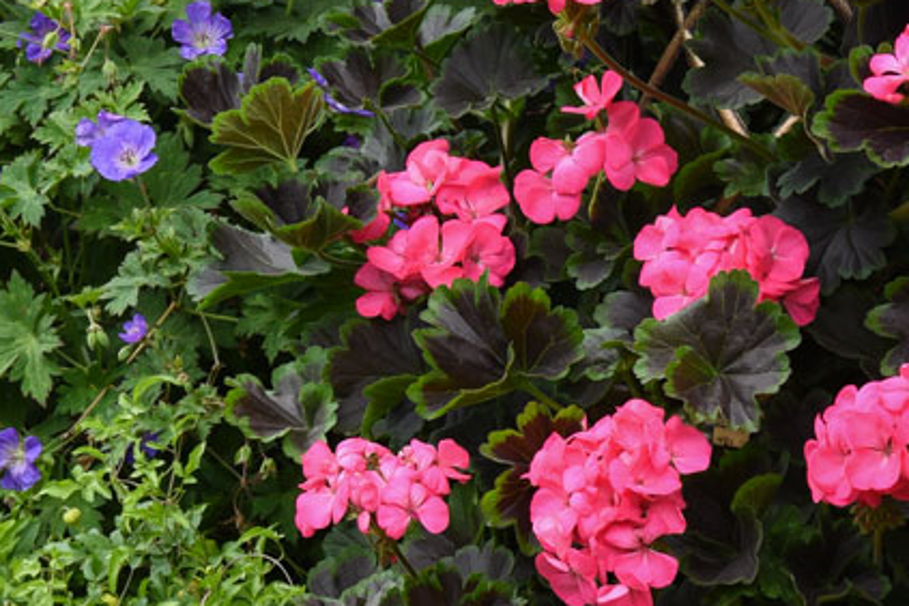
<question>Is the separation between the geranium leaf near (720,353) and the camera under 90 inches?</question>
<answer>Yes.</answer>
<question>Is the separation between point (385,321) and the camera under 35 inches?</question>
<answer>No.</answer>
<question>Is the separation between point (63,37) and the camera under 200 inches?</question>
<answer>Yes.</answer>
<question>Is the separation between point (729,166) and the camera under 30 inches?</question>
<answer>No.</answer>
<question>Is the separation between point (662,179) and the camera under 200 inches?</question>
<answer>Yes.</answer>
